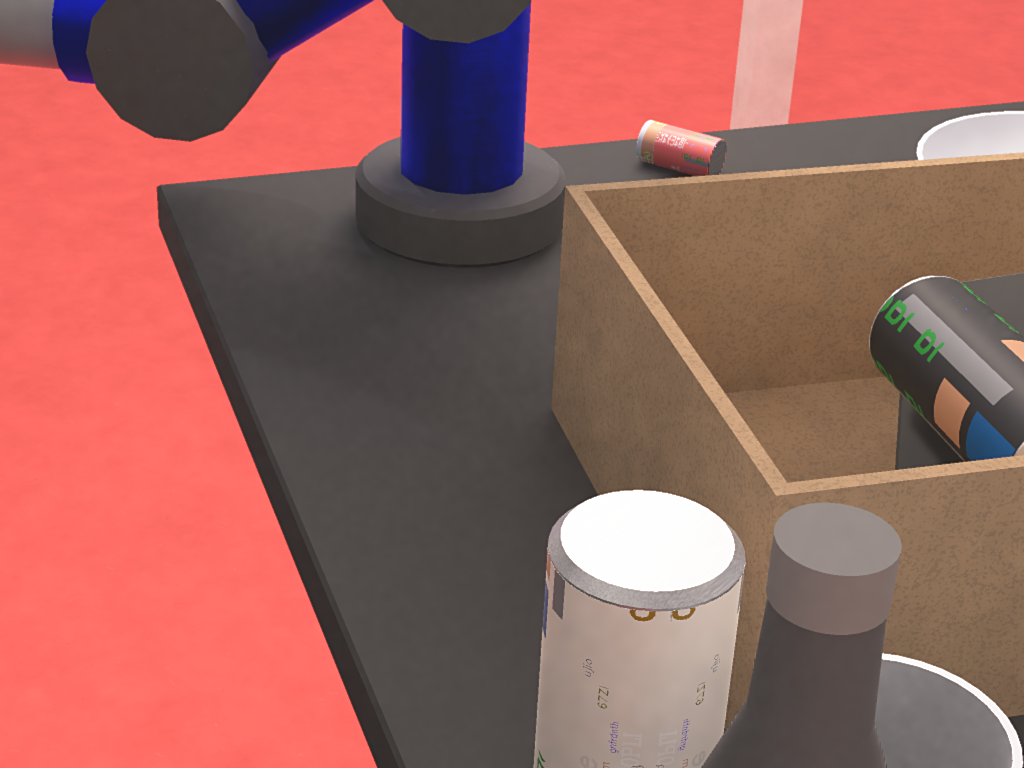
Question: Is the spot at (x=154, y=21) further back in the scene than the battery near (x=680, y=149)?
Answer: No

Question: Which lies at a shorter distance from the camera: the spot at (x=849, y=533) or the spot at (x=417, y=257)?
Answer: That would be the spot at (x=849, y=533).

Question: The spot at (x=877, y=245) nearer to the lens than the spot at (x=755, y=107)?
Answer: Yes

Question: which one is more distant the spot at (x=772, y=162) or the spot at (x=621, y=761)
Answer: The spot at (x=772, y=162).

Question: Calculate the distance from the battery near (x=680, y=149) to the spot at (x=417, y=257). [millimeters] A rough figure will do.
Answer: Somewhere around 205 mm.

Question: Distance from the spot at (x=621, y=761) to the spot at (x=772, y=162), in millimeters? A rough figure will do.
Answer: The distance is about 642 mm.

